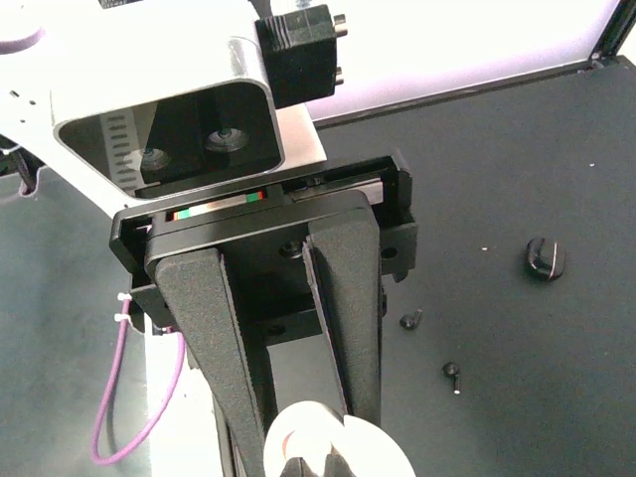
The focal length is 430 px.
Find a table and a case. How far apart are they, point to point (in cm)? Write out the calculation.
Table: at (584, 179), depth ≈ 60.2 cm
Case: at (356, 436), depth ≈ 10.6 cm
Difference in the image plane ≈ 40.4 cm
Depth difference = 60.2 − 10.6 = 49.6 cm
Distance = √(difference in the image plane² + depth difference²) = √(40.4² + 49.6²) = 64.0 cm
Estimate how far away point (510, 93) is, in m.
0.706
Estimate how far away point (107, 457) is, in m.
0.444
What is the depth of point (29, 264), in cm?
58.2
